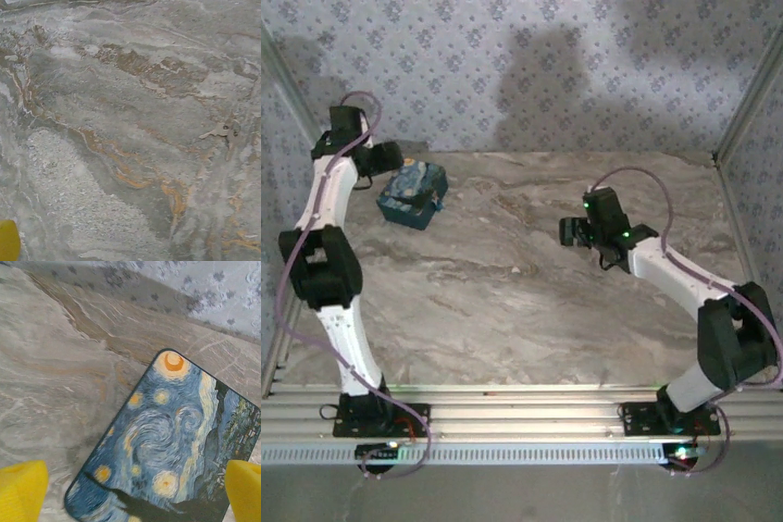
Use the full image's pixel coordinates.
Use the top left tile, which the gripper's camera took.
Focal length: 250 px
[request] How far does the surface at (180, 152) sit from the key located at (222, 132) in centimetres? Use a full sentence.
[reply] The vector from the key located at (222, 132) to the surface at (180, 152) has a length of 4.5 cm.
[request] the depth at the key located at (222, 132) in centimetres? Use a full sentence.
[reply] The key located at (222, 132) lies at roughly 23.5 cm from the camera.
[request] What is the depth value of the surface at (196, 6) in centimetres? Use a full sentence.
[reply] From the lens, the surface at (196, 6) is about 28.9 cm away.
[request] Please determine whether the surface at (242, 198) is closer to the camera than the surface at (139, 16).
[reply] yep
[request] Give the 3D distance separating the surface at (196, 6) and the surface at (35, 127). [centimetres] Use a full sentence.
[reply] The real-world distance between the surface at (196, 6) and the surface at (35, 127) is approximately 22.4 cm.
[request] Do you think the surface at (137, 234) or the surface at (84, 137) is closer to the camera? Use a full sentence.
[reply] Checking the surface at (137, 234) against the surface at (84, 137), the one with less depth is the surface at (137, 234).
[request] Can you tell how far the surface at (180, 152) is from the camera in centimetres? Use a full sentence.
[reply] The depth at the surface at (180, 152) is 23.4 cm.
